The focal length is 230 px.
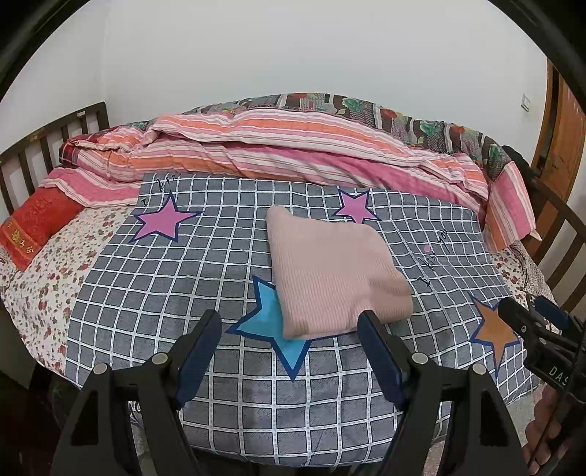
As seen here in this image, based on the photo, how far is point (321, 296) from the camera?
0.294 meters

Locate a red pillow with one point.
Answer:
(37, 223)

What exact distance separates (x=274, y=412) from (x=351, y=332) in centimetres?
15.3

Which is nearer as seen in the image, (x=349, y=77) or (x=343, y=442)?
(x=343, y=442)

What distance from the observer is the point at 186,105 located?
2.211 feet

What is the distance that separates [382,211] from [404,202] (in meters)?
0.073

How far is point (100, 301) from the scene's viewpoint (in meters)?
0.281

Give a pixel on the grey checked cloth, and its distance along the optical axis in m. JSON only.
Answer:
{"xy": [176, 278], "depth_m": 0.343}

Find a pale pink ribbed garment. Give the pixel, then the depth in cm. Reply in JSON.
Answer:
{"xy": [330, 278], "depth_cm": 31.6}

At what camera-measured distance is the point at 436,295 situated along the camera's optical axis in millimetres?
350

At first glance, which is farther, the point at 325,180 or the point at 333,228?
the point at 325,180

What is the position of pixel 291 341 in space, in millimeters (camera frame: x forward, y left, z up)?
(288, -2, -116)

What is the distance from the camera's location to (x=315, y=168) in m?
0.541

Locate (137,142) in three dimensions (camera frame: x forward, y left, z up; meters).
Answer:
(0.557, 0.511, 0.374)

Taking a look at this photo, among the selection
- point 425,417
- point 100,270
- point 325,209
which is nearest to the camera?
point 425,417

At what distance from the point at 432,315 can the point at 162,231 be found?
1.815ft

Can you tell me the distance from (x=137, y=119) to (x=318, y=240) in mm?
1015

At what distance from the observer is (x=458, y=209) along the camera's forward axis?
1.692ft

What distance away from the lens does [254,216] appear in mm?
512

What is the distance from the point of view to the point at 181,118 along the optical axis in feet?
1.720
